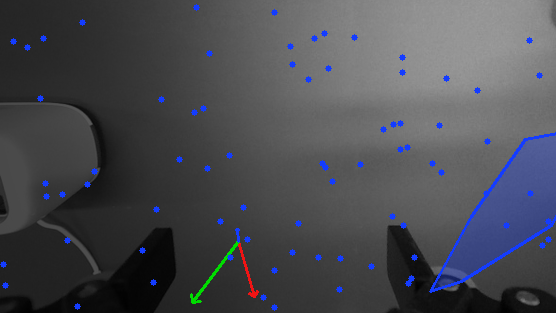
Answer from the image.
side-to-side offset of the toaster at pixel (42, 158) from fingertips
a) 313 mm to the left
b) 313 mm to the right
a

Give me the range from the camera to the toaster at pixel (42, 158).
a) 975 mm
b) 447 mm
b

